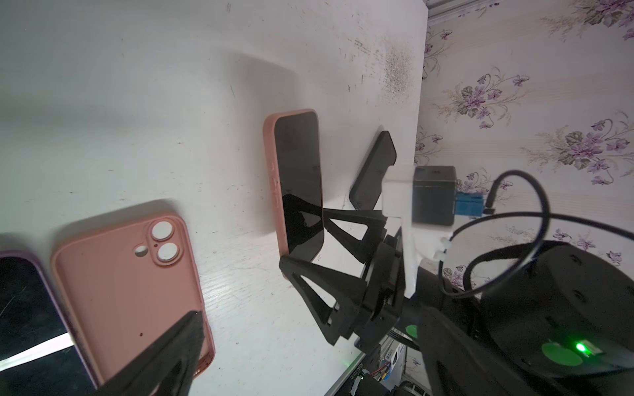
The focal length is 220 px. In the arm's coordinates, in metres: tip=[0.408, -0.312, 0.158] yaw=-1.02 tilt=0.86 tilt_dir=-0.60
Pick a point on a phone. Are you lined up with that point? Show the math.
Phone: pixel (291, 129)
Spot straight below the gripper: (191, 238)
Offset right in the picture ≈ 0.073 m
Offset up in the picture ≈ 0.089 m
Picture right, in the arm's axes = (cos(yaw), sin(yaw)) = (cos(-1.02), sin(-1.02)) = (0.523, -0.852)
Picture up, in the arm's axes = (-sin(yaw), cos(yaw)) = (0.852, 0.523)
Move = offset right × picture right + offset up × picture up = 0.073 × (0.523, -0.852) + 0.089 × (0.852, 0.523) = (0.114, -0.016) m
Goal = tip + move = (0.408, -0.312) + (0.114, -0.016) = (0.522, -0.328) m
Length of the move = √(0.114² + (-0.016)²) = 0.115 m
Lined up (within 0.02 m)? 0.115 ≥ 0.02, so no
